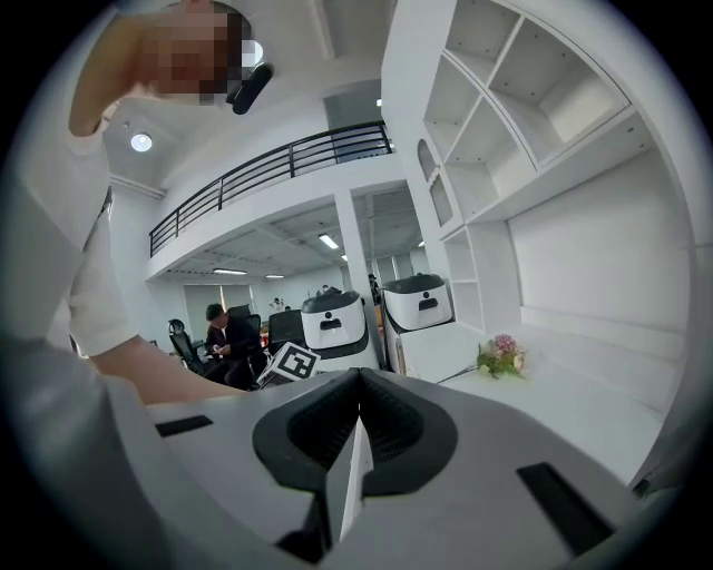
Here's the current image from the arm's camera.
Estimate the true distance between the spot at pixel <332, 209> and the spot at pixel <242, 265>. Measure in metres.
3.429
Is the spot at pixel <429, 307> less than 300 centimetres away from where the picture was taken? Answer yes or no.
yes
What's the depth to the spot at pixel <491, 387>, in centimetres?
32.2
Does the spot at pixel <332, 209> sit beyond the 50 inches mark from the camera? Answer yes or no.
yes
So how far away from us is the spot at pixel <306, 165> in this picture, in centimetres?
228.2
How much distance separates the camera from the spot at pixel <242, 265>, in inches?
172.4
